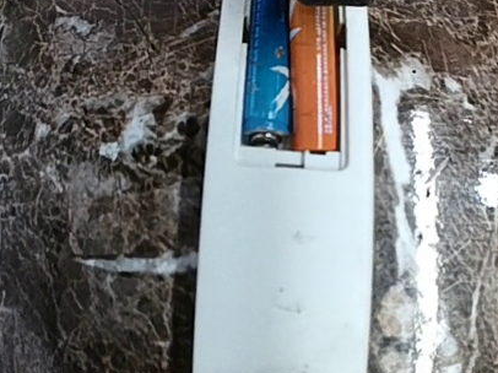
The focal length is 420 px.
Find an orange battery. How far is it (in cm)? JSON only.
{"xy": [313, 23], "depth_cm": 9.0}
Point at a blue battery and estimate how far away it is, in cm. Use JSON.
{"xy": [266, 91], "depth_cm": 8.9}
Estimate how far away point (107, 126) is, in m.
0.111
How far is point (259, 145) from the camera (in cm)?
8.8
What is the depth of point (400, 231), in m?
0.104
